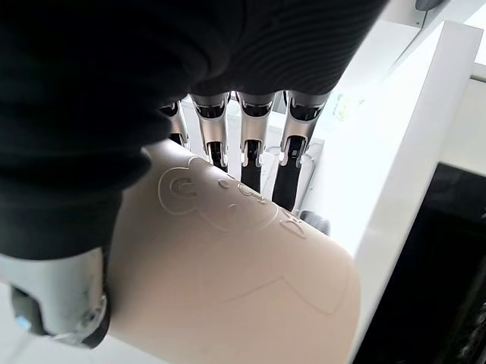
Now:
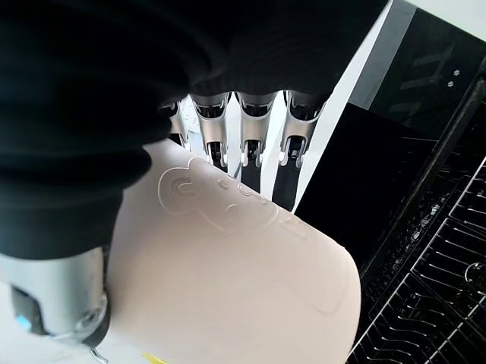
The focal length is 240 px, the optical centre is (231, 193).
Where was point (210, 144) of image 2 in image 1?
on the gripper
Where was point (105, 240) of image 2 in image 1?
on the gripper
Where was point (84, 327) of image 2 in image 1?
on the gripper
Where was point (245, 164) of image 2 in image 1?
on the gripper
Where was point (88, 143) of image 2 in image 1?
on the gripper
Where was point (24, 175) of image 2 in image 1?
on the gripper
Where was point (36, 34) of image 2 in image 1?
on the gripper
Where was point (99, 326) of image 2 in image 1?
on the gripper
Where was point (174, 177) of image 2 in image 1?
moved
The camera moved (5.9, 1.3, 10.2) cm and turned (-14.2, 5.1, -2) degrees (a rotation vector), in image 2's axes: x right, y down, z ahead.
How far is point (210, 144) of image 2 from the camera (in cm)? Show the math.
Match in image 1: it moves with the camera, so can't triangulate
Depth by eye: about 15.4 cm
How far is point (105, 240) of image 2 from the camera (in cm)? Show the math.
Match in image 1: it moves with the camera, so can't triangulate
Depth by eye: about 6.6 cm
